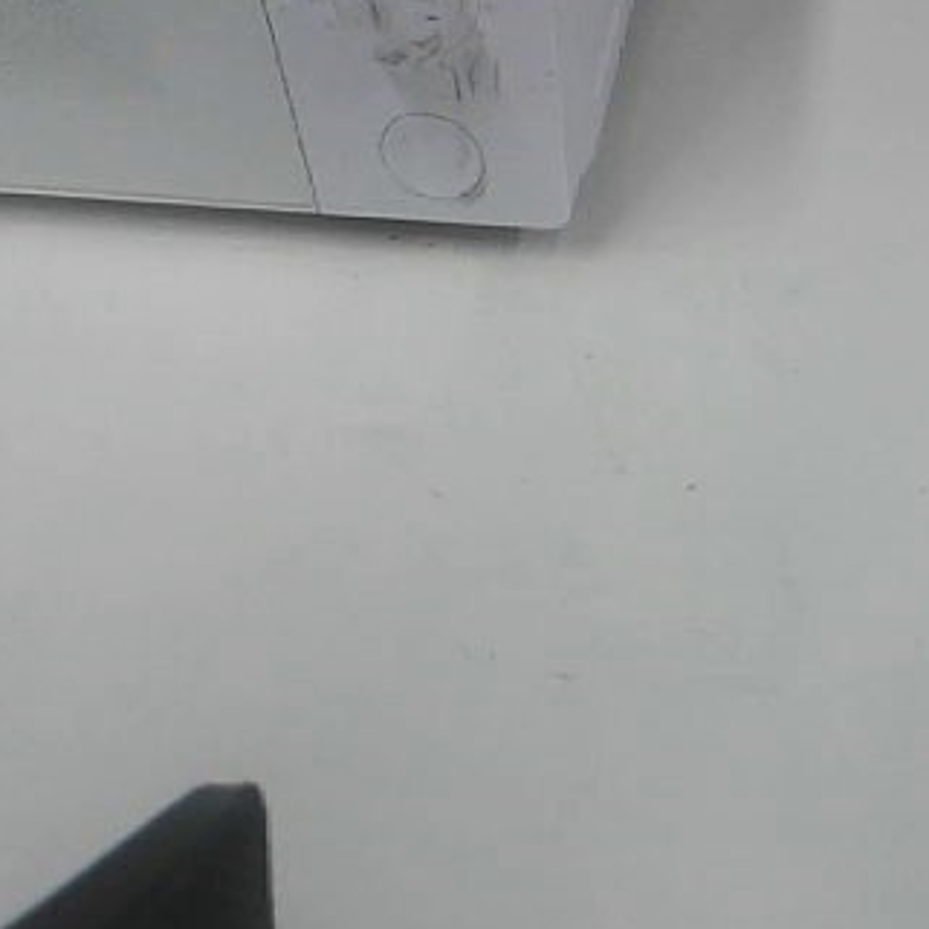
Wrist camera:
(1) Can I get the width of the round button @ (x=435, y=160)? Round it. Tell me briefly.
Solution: The round button @ (x=435, y=160) measures 3 cm across.
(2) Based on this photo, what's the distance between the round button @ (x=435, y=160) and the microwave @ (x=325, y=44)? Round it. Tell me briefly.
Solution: The estimated distance from the microwave @ (x=325, y=44) to the round button @ (x=435, y=160) is 5 cm.
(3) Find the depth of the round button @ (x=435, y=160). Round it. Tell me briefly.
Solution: Measured from the camera, the round button @ (x=435, y=160) is 50 cm away.
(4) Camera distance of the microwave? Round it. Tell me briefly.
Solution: The range from the camera to the microwave is 47 cm.
